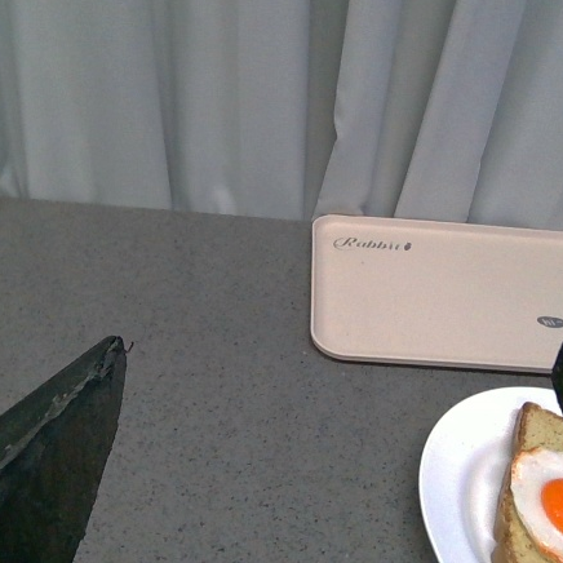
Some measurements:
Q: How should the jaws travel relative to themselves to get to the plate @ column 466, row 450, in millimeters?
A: 127 to the right; 248 down; 186 forward
